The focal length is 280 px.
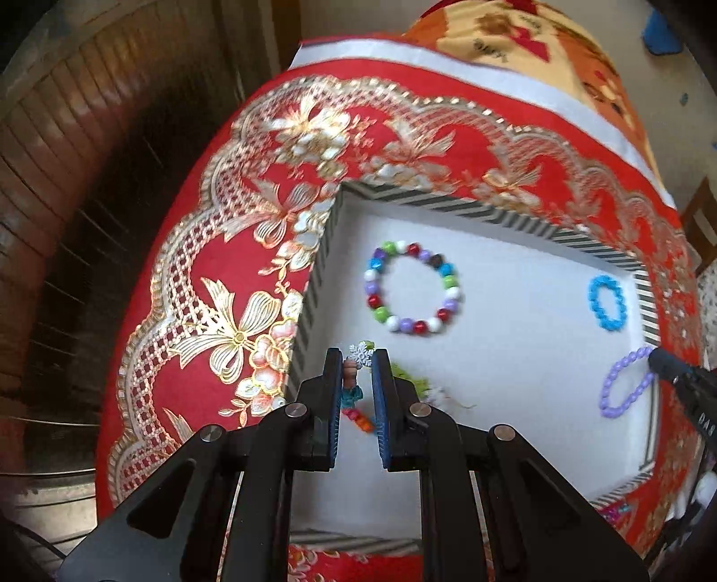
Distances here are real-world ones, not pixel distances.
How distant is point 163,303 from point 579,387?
13.51 inches

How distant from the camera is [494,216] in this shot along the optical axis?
0.18 m

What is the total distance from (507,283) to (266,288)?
0.591 feet

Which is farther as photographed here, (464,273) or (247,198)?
(247,198)

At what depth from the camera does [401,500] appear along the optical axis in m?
0.14

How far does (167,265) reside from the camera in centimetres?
19.1

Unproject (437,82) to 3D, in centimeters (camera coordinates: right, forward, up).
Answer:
(9.4, 23.6, 24.0)

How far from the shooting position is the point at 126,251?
0.893ft

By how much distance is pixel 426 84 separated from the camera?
23.6cm

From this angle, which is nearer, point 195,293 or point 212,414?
point 212,414

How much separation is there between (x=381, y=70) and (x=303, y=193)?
0.19 meters

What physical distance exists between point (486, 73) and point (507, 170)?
0.487ft

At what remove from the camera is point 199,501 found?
42 millimetres

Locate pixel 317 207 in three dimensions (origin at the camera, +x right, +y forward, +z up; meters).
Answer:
(-0.030, 0.214, 0.069)

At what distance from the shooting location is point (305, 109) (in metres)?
0.24

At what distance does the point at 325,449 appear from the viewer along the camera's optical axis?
0.223 feet

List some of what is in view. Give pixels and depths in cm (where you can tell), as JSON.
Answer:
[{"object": "patterned blanket", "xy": [537, 40]}, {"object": "blue bracelet", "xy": [606, 302]}, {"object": "multicoloured bead bracelet", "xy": [412, 286]}, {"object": "snowflake charm", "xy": [360, 353], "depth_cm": 13.4}]

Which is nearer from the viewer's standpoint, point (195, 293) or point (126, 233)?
point (195, 293)
